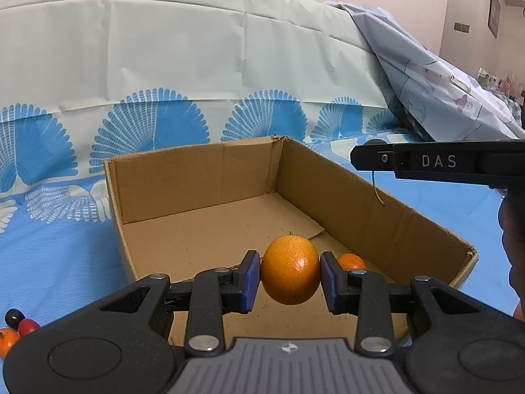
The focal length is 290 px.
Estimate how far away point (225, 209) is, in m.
0.45
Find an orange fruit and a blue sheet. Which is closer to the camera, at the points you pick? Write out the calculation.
Orange fruit: at (290, 264), depth ≈ 14.2 cm
Blue sheet: at (47, 271), depth ≈ 27.9 cm
Compare the depths: 14.2 < 27.9
Answer: orange fruit
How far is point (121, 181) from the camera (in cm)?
33.5
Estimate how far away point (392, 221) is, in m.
0.34
